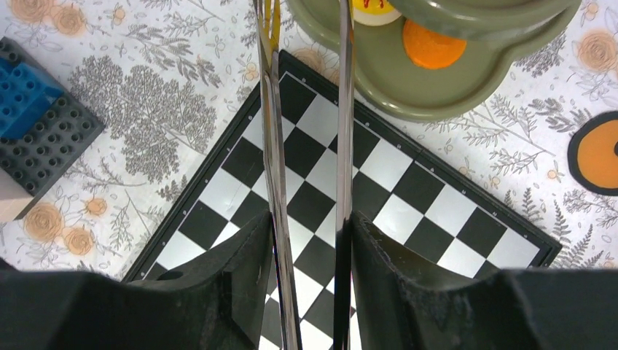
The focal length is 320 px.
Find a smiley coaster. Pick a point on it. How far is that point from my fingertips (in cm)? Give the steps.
Where the fingertips would meet: at (310, 217), depth ~ 14.9 cm
Smiley coaster: at (593, 146), depth ~ 30.4 cm
Forward = object depth - fingertip depth = 30.4 - 14.9 = 15.5 cm
Right of the fingertips ~ 27.5 cm
Down from the fingertips ~ -5.0 cm
Total distance = sqrt(forward**2 + right**2 + down**2) = sqrt(15.5**2 + 27.5**2 + (-5.0)**2) = 32.0 cm
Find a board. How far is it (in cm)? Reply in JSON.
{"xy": [423, 203], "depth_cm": 28.7}
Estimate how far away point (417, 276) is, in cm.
7.2
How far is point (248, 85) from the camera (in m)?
0.308
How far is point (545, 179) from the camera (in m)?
0.307
